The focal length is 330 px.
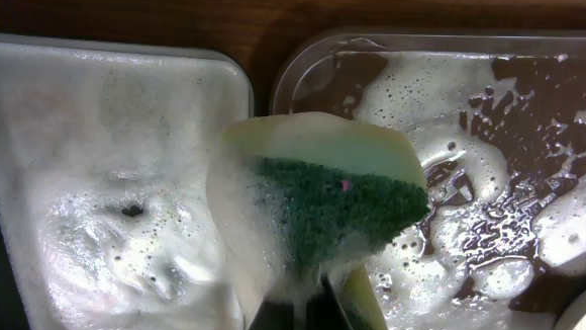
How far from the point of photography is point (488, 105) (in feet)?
0.68

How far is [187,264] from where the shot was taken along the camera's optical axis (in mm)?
250

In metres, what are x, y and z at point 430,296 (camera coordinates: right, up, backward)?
(0.114, -0.108, -0.263)

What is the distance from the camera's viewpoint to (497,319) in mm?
273

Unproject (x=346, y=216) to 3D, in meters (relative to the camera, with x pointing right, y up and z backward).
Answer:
(0.013, -0.012, -0.080)

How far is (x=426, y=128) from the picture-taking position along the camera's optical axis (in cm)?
21.4

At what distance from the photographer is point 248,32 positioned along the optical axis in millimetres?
195

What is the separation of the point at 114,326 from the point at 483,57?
340mm

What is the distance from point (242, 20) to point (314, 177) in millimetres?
147

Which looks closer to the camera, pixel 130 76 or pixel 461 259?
pixel 130 76

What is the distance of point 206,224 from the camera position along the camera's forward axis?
238 millimetres

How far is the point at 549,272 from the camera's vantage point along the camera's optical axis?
25.5 centimetres

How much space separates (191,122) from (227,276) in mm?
121

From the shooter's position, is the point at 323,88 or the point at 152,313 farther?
the point at 152,313

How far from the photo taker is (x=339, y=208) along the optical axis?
0.08m

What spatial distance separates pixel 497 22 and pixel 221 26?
164 millimetres

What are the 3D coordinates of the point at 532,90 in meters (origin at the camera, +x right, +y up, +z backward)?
(0.155, 0.048, -0.205)

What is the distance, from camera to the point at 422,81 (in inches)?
8.01

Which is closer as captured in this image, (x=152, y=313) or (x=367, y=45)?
(x=367, y=45)

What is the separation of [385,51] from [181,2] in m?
0.12

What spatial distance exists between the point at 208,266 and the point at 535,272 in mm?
262
